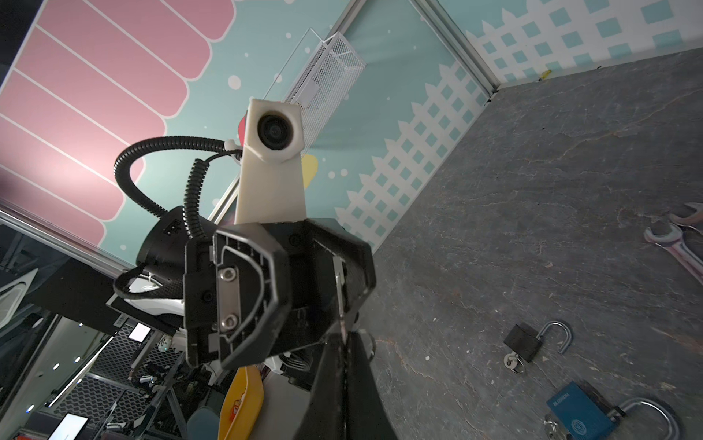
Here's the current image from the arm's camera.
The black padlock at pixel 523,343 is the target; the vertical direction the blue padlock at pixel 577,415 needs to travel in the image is up.
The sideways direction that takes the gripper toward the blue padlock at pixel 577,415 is right.
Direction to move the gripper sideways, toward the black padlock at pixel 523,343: right.
